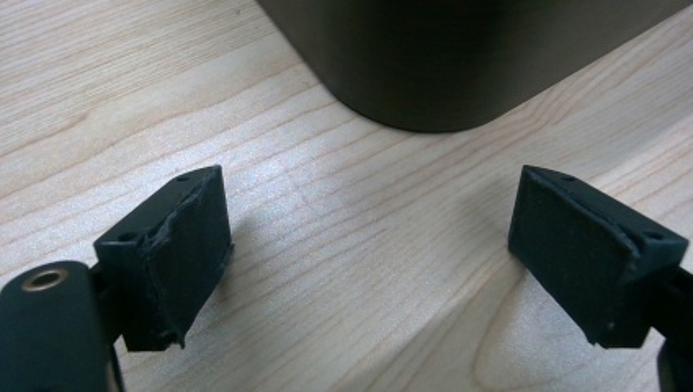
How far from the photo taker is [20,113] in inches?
4.62

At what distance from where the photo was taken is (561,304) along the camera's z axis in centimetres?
7.9

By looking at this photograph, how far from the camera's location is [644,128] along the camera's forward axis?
0.399 ft

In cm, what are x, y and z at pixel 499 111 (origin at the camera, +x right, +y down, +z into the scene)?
(5.0, -2.8, 11.6)

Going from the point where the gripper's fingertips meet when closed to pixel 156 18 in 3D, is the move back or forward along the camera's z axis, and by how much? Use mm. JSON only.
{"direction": "forward", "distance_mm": 29}

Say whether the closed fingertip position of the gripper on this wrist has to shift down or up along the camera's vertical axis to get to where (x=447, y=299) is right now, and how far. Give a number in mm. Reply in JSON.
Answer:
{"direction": "down", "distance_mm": 33}

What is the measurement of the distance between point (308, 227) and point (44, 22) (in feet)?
0.43

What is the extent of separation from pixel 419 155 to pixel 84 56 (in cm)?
12.6

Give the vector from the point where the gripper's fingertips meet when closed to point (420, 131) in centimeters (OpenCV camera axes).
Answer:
(1.9, -1.7, 0.8)

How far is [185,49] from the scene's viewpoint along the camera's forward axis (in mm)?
131

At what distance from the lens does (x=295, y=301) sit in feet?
0.31

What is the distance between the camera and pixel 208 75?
12.6 centimetres

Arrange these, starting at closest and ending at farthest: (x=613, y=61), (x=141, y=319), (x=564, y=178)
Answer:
(x=141, y=319) → (x=564, y=178) → (x=613, y=61)

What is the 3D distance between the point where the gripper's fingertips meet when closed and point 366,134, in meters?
0.02

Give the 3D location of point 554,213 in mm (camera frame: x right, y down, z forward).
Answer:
(46, 4, 78)

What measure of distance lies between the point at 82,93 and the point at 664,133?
7.91 inches

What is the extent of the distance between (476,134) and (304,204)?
0.06 m

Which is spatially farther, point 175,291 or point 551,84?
point 551,84

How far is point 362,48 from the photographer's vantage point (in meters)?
0.09

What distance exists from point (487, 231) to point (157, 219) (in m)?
0.09

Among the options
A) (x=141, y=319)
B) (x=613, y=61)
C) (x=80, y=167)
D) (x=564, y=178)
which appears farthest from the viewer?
(x=613, y=61)

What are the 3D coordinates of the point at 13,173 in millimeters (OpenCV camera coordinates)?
(-102, -7, 108)

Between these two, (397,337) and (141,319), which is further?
(397,337)

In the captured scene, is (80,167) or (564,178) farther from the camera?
(80,167)

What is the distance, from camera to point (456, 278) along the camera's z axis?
0.10 metres

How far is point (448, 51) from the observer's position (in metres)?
0.08

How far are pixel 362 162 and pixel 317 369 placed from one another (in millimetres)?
61
